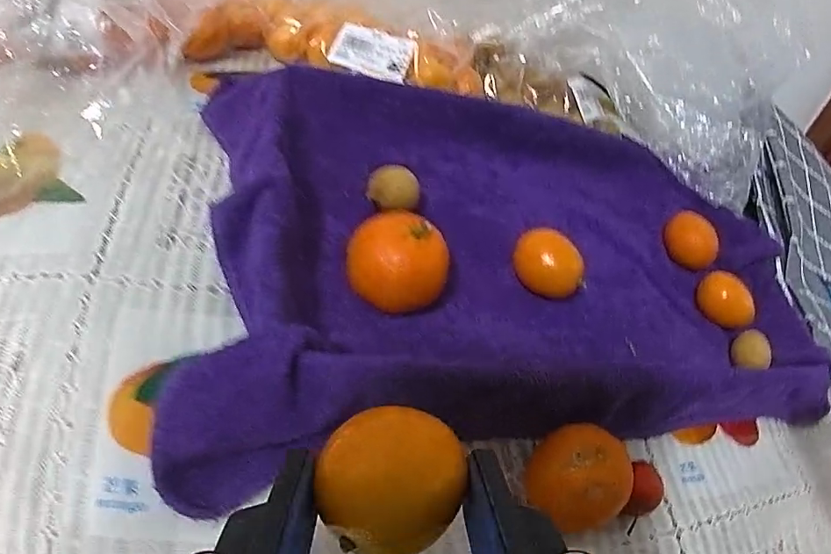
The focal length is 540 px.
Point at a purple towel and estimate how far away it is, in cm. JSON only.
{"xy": [273, 219], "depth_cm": 20.0}
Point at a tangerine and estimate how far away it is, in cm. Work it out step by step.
Pixel: (399, 262)
Opposite edges: (397, 210), (397, 313)
Size in pixels = 313 − 210 = 103 px
Actual size ≈ 4.2 cm
Distance = focal length × actual size ÷ size in pixels = 540 × 4.2 ÷ 103 = 22.0 cm
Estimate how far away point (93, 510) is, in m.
0.149
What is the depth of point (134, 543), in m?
0.147
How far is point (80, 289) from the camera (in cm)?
19.8
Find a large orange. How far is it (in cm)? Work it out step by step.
Pixel: (390, 477)
Opposite edges: (314, 482), (466, 482)
Size in pixels = 466 − 314 = 152 px
Actual size ≈ 3.1 cm
Distance = focal length × actual size ÷ size in pixels = 540 × 3.1 ÷ 152 = 11.0 cm
